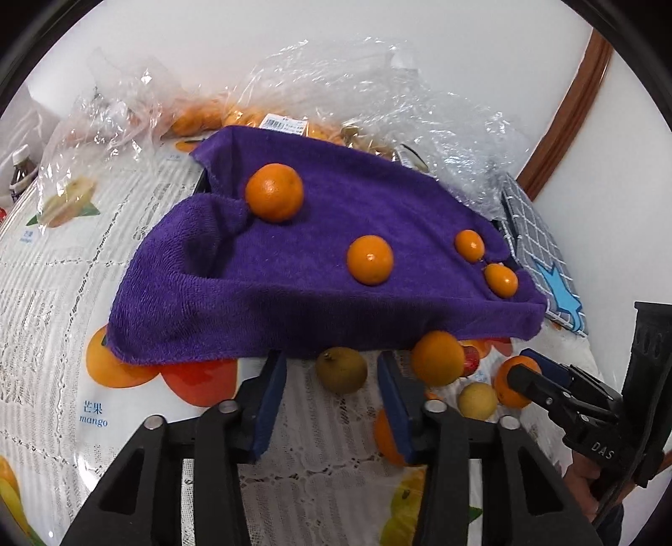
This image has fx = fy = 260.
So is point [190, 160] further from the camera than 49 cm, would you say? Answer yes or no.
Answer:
No
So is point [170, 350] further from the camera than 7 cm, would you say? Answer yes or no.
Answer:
Yes
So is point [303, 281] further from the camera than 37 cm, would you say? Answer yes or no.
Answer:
No
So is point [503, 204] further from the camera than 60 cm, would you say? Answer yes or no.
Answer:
No
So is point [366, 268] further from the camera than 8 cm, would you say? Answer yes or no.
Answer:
Yes
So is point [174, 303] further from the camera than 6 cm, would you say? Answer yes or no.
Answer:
Yes
